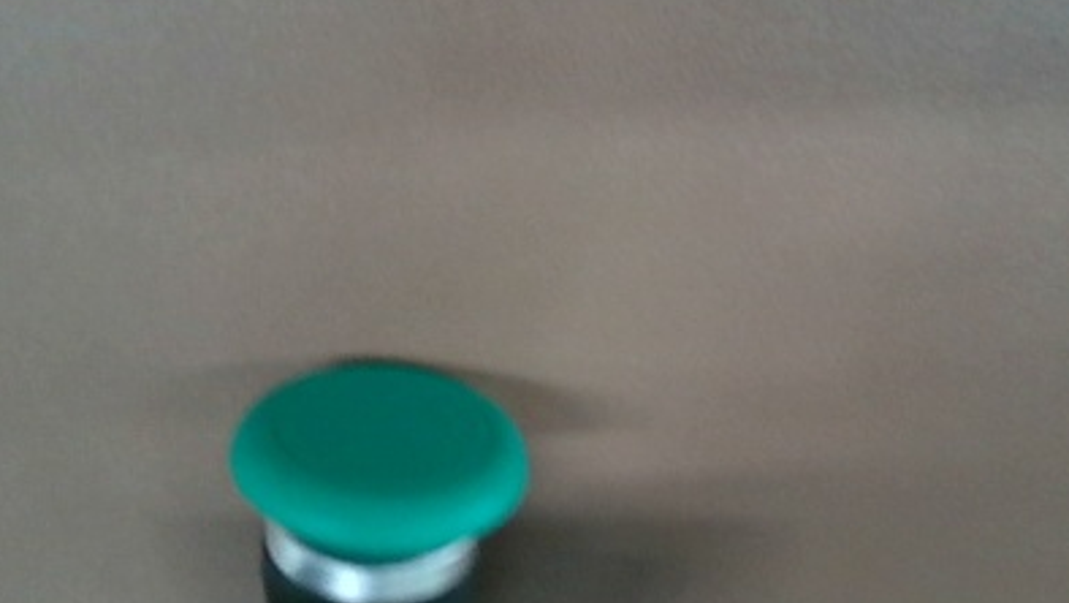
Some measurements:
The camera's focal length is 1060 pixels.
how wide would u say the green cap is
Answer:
About 3.8 centimeters
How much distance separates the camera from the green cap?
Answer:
About 13.5 centimeters
